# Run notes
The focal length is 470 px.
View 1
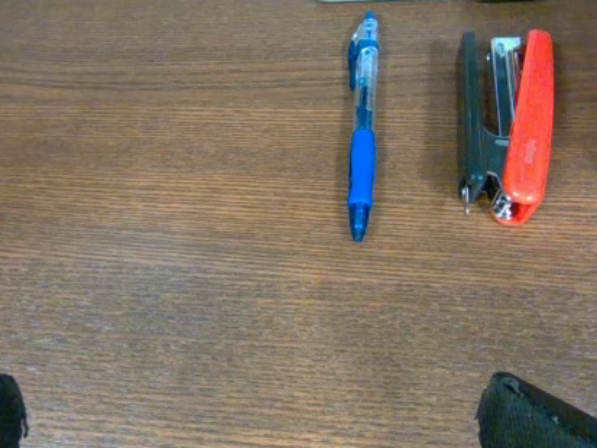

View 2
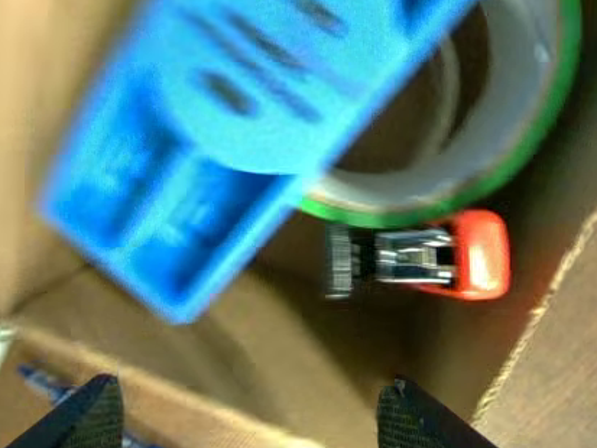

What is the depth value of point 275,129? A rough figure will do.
4 inches
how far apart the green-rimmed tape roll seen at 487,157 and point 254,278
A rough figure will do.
4 inches
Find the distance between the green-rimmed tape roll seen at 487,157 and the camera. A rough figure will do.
5 inches
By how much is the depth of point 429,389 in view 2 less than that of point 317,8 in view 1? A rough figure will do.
6 inches
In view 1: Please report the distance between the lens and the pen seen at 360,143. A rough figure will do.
9 inches
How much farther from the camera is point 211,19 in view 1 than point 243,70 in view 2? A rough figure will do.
7 inches
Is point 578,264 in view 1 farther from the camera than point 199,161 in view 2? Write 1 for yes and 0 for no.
1
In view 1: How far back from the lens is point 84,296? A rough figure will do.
8 inches
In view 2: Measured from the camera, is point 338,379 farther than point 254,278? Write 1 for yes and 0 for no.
0
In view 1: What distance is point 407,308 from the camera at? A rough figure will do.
8 inches
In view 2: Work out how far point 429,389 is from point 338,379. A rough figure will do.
1 inch
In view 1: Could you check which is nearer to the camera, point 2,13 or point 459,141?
point 459,141
